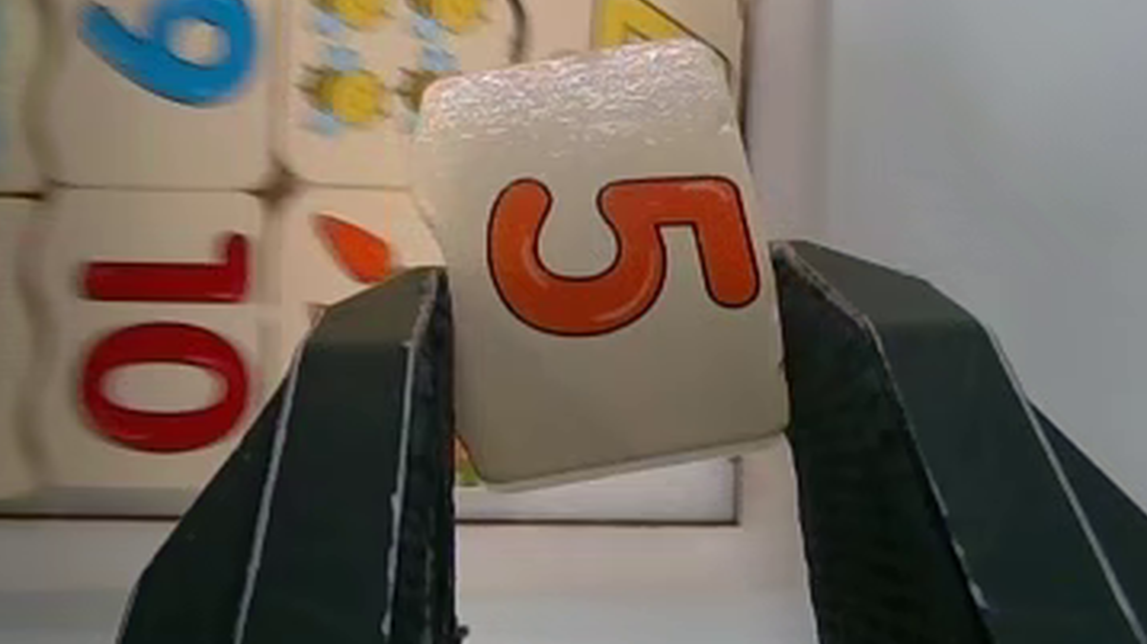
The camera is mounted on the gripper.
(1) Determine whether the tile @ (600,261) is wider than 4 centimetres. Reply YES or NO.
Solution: NO
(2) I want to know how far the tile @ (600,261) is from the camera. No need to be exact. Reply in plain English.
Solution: 10 centimetres from the camera.
